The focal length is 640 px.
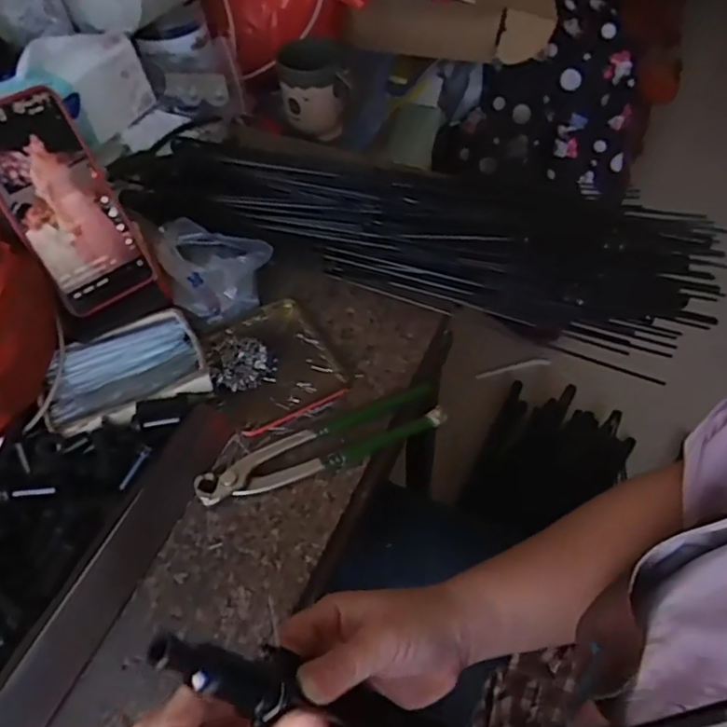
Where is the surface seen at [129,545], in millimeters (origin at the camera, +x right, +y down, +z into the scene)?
(-170, 132, 461)

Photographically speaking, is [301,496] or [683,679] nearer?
[683,679]

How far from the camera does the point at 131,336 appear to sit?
0.542 m

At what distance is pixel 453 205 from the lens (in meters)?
0.603

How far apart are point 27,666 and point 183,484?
15.4cm

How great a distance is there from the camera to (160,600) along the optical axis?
0.432m

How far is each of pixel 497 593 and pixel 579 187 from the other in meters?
1.142

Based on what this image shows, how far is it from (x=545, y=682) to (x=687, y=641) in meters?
0.218

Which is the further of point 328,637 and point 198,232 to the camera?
point 198,232

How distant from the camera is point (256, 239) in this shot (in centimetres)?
60.1

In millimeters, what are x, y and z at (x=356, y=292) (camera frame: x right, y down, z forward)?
(-7, -68, 607)

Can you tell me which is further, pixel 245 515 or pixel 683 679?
pixel 245 515

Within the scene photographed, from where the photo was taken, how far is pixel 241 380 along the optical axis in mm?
532

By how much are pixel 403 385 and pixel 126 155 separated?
1.461 ft

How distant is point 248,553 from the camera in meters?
0.454

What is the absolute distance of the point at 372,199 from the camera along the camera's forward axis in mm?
616

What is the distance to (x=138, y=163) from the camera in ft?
2.394

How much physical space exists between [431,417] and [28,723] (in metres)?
0.334

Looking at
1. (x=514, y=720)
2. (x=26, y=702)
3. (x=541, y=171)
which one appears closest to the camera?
(x=26, y=702)

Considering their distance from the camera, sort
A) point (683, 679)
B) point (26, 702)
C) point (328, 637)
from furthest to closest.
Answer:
1. point (26, 702)
2. point (328, 637)
3. point (683, 679)

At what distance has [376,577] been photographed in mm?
621

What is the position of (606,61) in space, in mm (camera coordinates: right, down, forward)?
(456, -568, 1193)

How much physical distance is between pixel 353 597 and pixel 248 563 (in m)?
0.125
